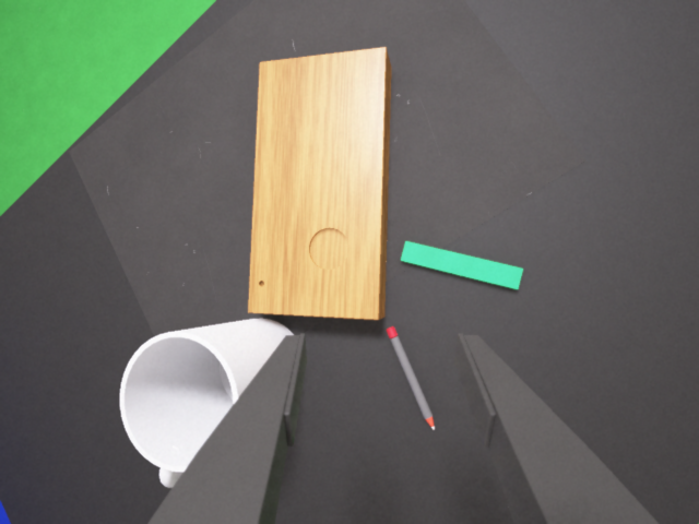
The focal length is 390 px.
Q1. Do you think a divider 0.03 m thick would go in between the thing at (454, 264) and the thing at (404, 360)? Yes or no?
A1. yes

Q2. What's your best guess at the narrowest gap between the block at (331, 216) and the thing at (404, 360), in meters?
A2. 0.01 m

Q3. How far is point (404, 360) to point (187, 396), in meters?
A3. 0.18 m

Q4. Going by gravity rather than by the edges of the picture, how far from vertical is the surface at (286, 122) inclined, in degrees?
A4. 90 degrees

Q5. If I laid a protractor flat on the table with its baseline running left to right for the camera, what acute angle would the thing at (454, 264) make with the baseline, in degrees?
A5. 15 degrees

